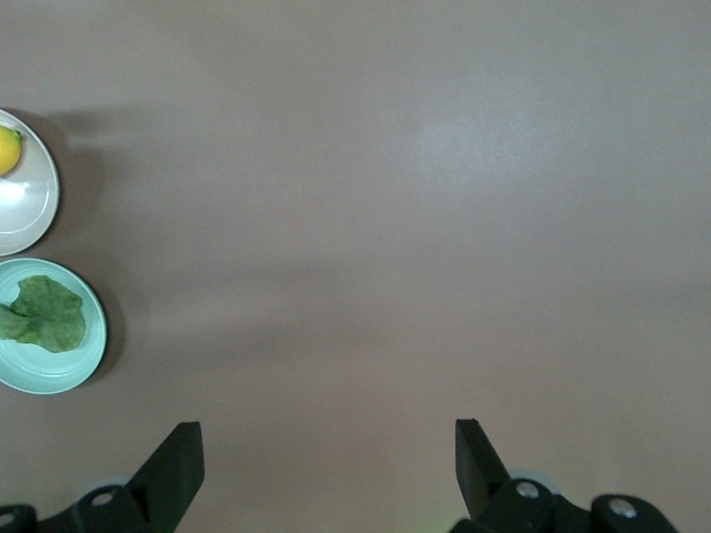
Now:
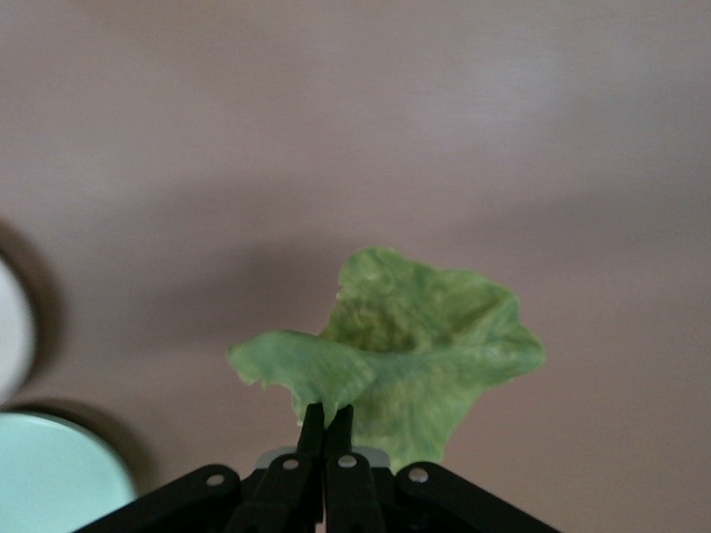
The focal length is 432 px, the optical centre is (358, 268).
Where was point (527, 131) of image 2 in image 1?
[399, 100]
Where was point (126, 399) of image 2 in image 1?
[111, 262]
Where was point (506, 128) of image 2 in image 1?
[385, 96]
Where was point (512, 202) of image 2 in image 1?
[388, 148]
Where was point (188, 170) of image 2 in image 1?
[174, 105]
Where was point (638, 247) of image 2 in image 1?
[479, 189]
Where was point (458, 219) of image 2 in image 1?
[350, 156]
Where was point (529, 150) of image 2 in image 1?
[401, 113]
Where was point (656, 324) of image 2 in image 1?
[493, 251]
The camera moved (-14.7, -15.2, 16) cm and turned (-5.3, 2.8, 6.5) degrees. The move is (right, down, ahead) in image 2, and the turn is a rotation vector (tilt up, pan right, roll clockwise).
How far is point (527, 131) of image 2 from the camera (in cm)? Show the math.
In image 1: (399, 100)
Lens distortion: small
Without the rotation = (399, 100) rotated by (5.3, -2.8, -6.5) degrees = (357, 50)
Shift in x = 357 − 527 = -170 px
Pixels from centre = 357 − 358 = -1 px
Depth = (focal length × move right − pixels from centre × move ahead) / shift = (432 × (-14.7) − (-1) × 16) / (-170) = (-6350.4 − (-16)) / (-170) = -6334.4 / (-170) = 37.3 cm
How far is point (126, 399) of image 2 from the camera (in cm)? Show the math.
In image 1: (111, 262)
Lens distortion: small
Without the rotation = (111, 262) rotated by (5.3, -2.8, -6.5) degrees = (80, 251)
Shift in y = 251 − 399 = -148 px
Pixels from centre = 251 − 268 = -17 px
Depth = (focal length × move down − pixels from centre × move ahead) / shift = (432 × (-15.2) − (-17) × 16) / (-148) = (-6566.4 − (-272)) / (-148) = -6294.4 / (-148) = 42.5 cm
